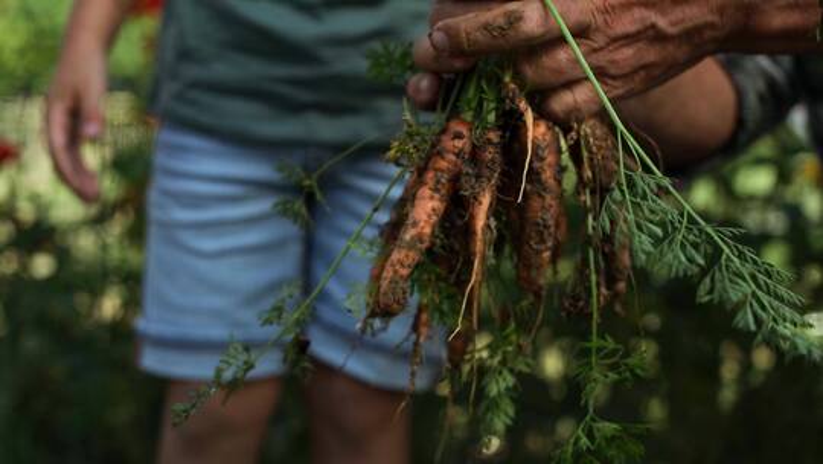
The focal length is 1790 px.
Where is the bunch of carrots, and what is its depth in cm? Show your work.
Location: (494, 209)
Opposite edges: (412, 383), (589, 118)
Span in the image = sqrt((589 - 412)^2 + (383 - 118)^2) = 319 px
Real span: about 20.5 cm
Depth = focal length * real span / span in the image = 1790 * 20.5 / 319 = 115.0 cm
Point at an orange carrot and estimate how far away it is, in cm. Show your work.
Location: (422, 217)
Opposite edges: (381, 315), (464, 121)
Span in the image = sqrt((464 - 381)^2 + (315 - 121)^2) = 211 px
Real span: about 13.4 cm
Depth = focal length * real span / span in the image = 1790 * 13.4 / 211 = 113.7 cm
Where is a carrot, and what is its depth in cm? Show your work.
Location: (482, 211)
Opposite edges: (473, 327), (491, 128)
Span in the image = sqrt((491 - 473)^2 + (327 - 128)^2) = 200 px
Real span: about 12.7 cm
Depth = focal length * real span / span in the image = 1790 * 12.7 / 200 = 113.7 cm
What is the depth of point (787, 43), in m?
1.166
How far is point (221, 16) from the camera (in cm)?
142.8
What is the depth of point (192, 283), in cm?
145.3
